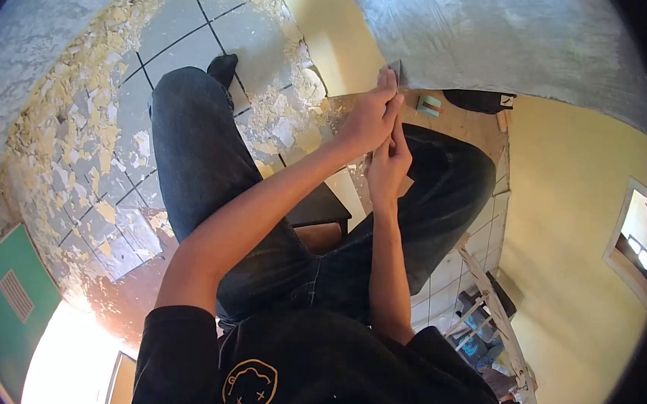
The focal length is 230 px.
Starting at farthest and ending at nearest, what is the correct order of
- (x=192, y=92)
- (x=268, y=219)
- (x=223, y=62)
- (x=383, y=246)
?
(x=223, y=62), (x=383, y=246), (x=268, y=219), (x=192, y=92)

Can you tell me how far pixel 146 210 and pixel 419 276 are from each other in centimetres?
95.7

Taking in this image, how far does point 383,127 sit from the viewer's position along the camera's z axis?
1.025ft

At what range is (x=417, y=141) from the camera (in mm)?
522

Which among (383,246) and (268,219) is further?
(383,246)

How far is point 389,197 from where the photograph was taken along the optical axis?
340 millimetres

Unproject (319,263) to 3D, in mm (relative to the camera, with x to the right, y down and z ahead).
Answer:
(-6, 118, 443)

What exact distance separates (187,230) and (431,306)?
1.641 meters

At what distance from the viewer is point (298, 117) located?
755 millimetres

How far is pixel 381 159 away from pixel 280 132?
20.25 inches

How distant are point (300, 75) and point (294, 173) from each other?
0.564 m

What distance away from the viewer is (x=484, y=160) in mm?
394

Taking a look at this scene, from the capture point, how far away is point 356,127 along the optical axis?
0.303 meters

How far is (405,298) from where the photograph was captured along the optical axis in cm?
37.3

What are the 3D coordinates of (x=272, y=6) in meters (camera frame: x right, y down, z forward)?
(-0.157, -0.650, 0.561)

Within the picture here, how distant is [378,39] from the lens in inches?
12.23

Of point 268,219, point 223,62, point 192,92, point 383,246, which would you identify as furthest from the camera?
point 223,62

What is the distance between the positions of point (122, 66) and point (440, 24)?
3.069ft

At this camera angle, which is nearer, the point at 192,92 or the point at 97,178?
the point at 192,92

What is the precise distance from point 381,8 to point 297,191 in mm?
304

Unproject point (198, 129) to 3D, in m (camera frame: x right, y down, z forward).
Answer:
(-0.133, -0.077, 0.216)

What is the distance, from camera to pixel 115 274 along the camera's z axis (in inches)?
30.80

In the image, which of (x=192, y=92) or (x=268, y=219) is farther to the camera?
(x=268, y=219)
